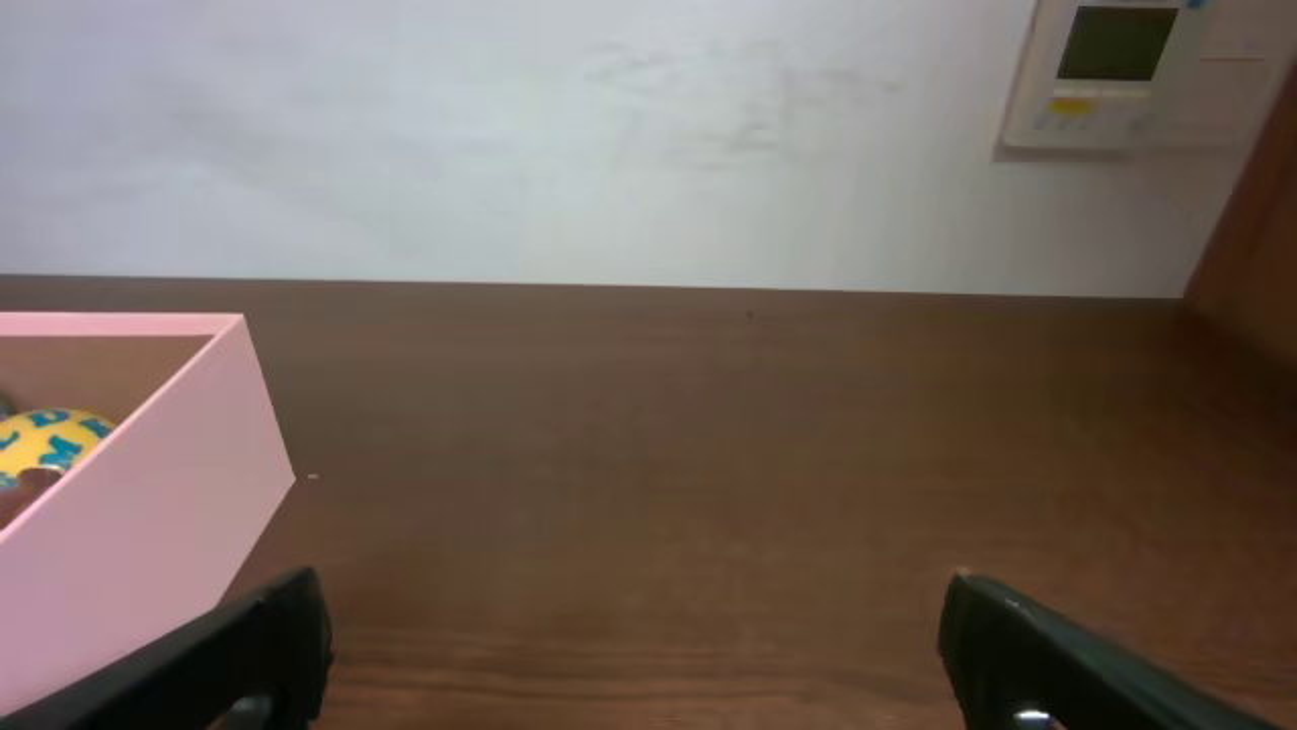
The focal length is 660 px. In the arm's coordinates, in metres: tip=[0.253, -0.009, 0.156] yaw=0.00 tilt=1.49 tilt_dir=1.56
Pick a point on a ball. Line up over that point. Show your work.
Ball: at (43, 441)
Spot straight below the gripper: below the picture
Offset right in the picture ≈ -0.262 m
Offset up in the picture ≈ 0.166 m
Picture right, in the arm's axes = (cos(yaw), sin(yaw)) = (cos(0.00), sin(0.00)) = (1.000, 0.000)
Picture up, in the arm's axes = (-sin(yaw), cos(yaw)) = (0.000, 1.000)
Move = offset right × picture right + offset up × picture up = -0.262 × (1.000, 0.000) + 0.166 × (0.000, 1.000) = (-0.262, 0.166) m
Target = tip + move = (0.253, -0.009) + (-0.262, 0.166) = (-0.009, 0.157) m
Distance to move = √((-0.262)² + 0.166²) = 0.310 m
Lined up to begin with (within 0.02 m)? 0.310 ≥ 0.02, so no
